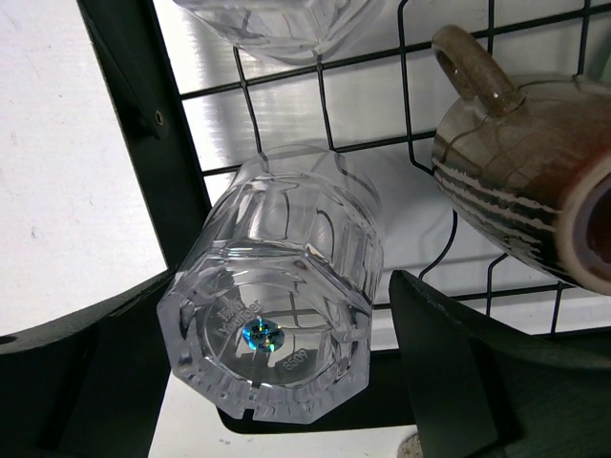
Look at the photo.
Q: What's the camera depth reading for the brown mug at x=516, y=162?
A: It's about 10.5 centimetres away.
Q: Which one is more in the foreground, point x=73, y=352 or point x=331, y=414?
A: Looks like point x=73, y=352.
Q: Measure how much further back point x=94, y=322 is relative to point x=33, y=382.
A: 2.2 centimetres farther.
